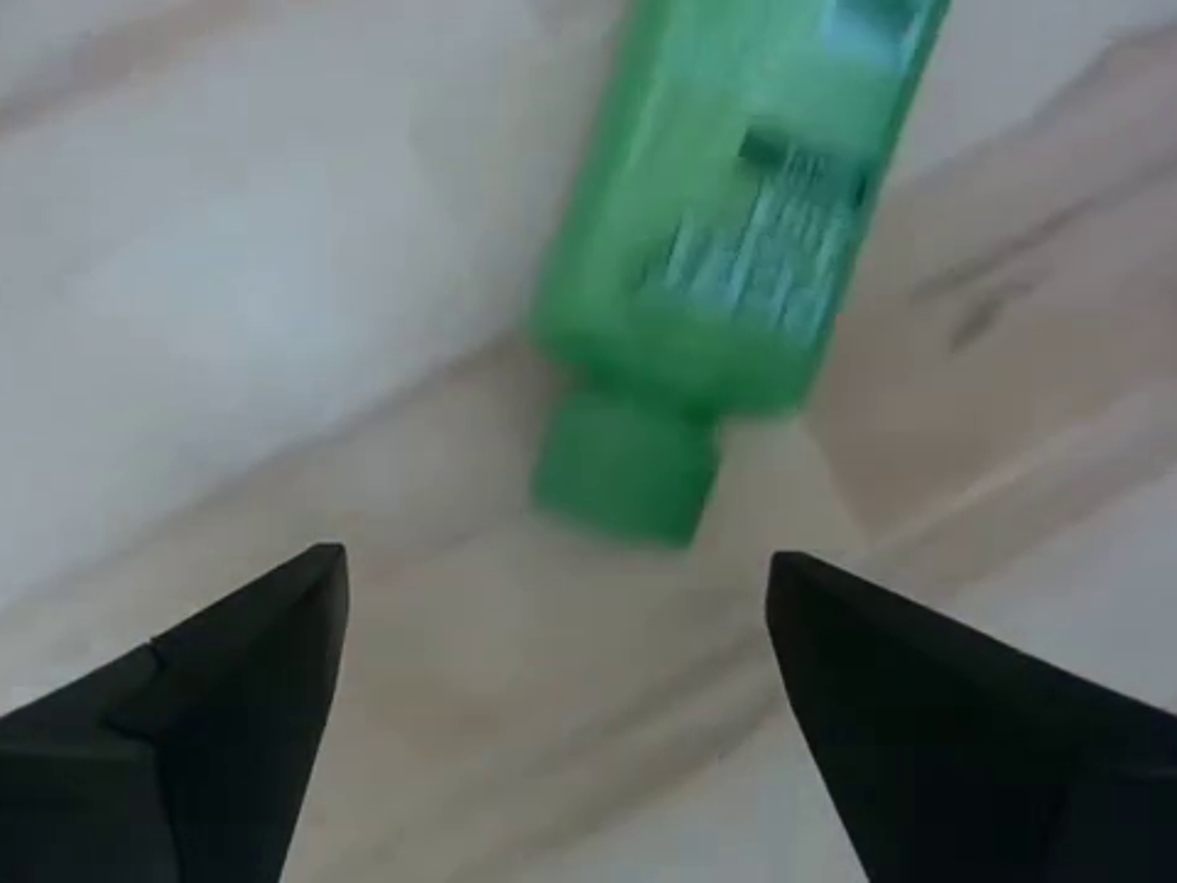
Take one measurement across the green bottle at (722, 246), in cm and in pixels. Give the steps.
Actual size ≈ 3.4 cm
Endpoints: (577, 196), (845, 290)
Apparent size = √((845 − 577)² + (290 − 196)²) = 284 px
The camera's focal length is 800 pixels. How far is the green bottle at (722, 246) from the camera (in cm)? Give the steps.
Depth = focal length × actual size / apparent size = 800 × 3.4 / 284 = 9.6 cm
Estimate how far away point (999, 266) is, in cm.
11.6
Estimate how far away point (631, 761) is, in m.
0.123
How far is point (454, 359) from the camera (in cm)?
11.8
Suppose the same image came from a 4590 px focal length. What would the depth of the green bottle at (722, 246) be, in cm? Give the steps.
Depth = focal length × actual size / apparent size = 4590 × 3.4 / 284 = 55.0 cm
